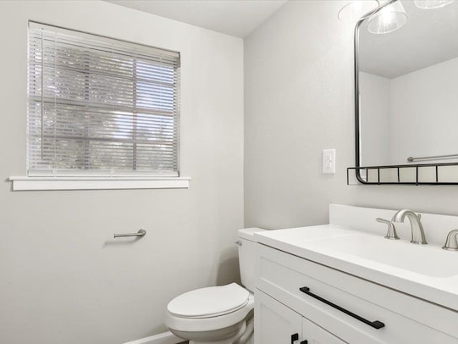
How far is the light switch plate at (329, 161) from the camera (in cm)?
154.3
